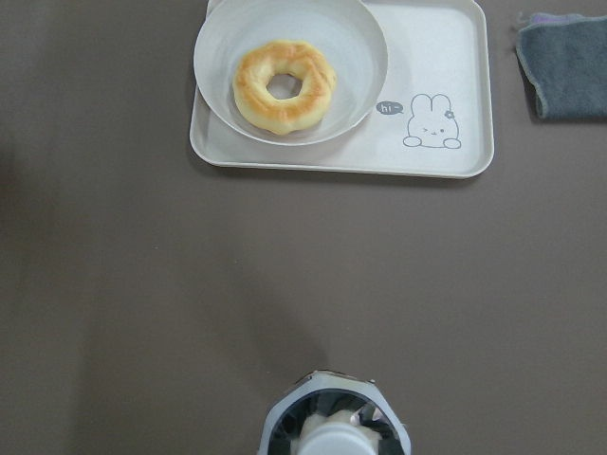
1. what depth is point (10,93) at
The camera is 18.3 inches from point (10,93).
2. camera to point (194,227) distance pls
Approximately 16.9 inches.
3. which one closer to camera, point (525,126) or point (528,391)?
point (528,391)
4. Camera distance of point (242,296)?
About 16.2 inches from the camera.
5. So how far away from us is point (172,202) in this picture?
Around 17.1 inches.
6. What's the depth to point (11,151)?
It's about 17.6 inches away.
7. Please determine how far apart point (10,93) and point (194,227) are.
Roughly 9.9 inches.
